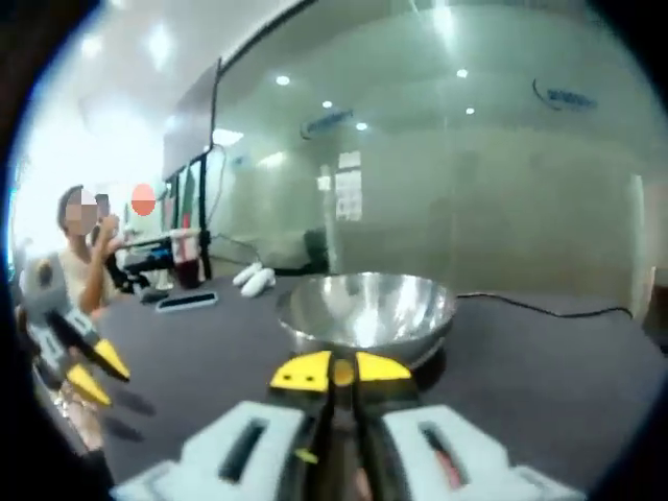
Check which of the surface at (356, 118) and the surface at (270, 143) is farther from the camera. the surface at (270, 143)
Check which of the surface at (243, 347) and the surface at (214, 94) is farther from the camera. the surface at (214, 94)
Check which of the surface at (432, 268) and the surface at (320, 172) is farther from the camera. the surface at (320, 172)
Could you tell me how far apart the surface at (214, 94) and the surface at (356, 118) really are? No need to be exact. Don't use digits. forty-eight centimetres
Tell me how far into the scene the surface at (364, 71) sits, measured from the camera. No need to be exact. Don't use digits. fifty-five centimetres
Work out how far the surface at (270, 143) is from the surface at (320, 172). No need to be exact. Don't use digits. thirty-four centimetres
